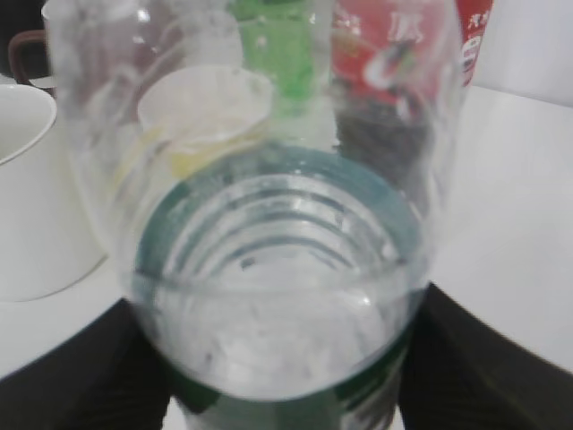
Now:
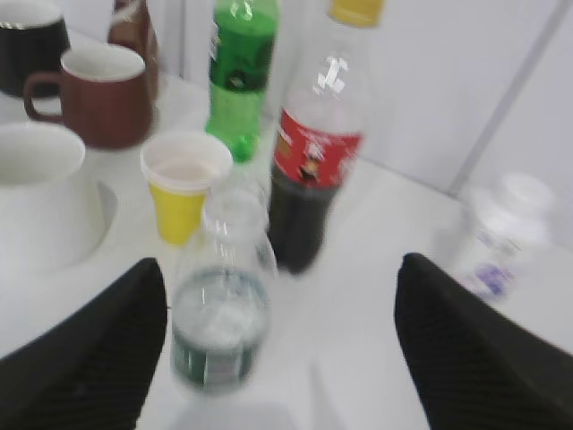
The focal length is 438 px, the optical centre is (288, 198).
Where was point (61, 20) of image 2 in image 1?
out of view
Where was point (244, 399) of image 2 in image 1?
out of view
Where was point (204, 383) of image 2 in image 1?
out of view
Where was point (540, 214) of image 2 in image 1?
out of view
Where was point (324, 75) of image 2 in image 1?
out of view
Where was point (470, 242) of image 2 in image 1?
out of view
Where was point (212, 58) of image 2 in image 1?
out of view
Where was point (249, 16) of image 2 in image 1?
out of view
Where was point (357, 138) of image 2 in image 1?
out of view
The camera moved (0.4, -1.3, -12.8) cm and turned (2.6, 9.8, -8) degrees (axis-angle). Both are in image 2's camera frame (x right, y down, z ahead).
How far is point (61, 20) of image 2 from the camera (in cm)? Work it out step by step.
Same point in image 1: out of view, so can't triangulate
Depth by eye ~ 50.8 cm
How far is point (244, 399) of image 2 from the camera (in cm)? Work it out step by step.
Same point in image 1: out of view, so can't triangulate
Depth by eye ~ 30.4 cm
